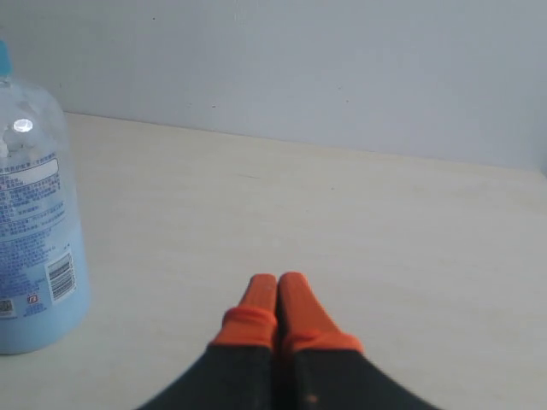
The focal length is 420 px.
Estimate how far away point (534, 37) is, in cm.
57.9
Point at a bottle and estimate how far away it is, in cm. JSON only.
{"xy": [44, 286], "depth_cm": 28.8}
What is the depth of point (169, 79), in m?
0.65
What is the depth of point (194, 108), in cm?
67.1
